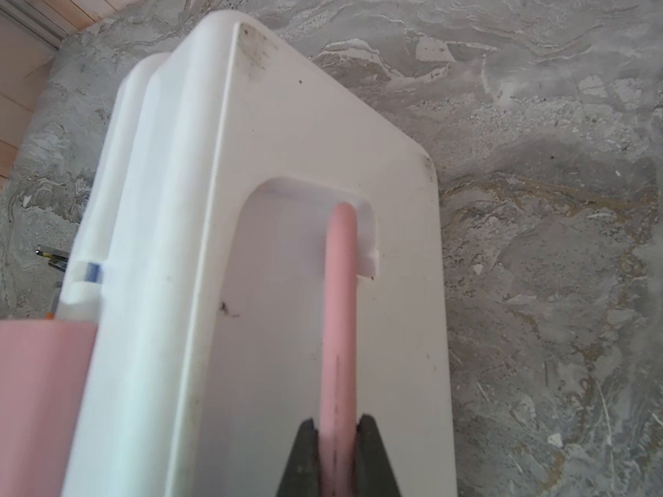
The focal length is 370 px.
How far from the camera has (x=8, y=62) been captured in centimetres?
64.8

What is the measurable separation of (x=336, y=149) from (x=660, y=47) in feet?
0.69

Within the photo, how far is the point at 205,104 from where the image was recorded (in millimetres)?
101

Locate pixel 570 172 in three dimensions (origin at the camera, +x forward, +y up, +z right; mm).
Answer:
(211, 41, 136)

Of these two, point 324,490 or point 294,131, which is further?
point 294,131

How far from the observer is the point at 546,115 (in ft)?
0.74

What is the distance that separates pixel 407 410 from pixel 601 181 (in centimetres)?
16.0

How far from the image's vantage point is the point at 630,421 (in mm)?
174

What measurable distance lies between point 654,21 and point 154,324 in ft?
0.97

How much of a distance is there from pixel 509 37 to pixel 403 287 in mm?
200

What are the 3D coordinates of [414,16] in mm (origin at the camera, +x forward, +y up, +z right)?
(293, 178, 67)

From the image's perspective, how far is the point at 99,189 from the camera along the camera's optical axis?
127 millimetres

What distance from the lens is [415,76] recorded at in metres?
0.28

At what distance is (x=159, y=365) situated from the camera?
0.274ft

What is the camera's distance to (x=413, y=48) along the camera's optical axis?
28.5cm

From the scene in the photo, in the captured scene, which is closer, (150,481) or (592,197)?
(150,481)

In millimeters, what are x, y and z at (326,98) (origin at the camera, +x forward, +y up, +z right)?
(136, 53, -2)

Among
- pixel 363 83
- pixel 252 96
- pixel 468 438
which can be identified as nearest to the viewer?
pixel 252 96

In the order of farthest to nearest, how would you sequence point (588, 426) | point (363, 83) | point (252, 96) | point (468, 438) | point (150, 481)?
point (363, 83) > point (468, 438) > point (588, 426) > point (252, 96) > point (150, 481)

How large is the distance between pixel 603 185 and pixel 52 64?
0.84 m

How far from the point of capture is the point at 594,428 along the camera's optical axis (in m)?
0.18

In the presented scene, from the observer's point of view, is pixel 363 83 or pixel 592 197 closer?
pixel 592 197
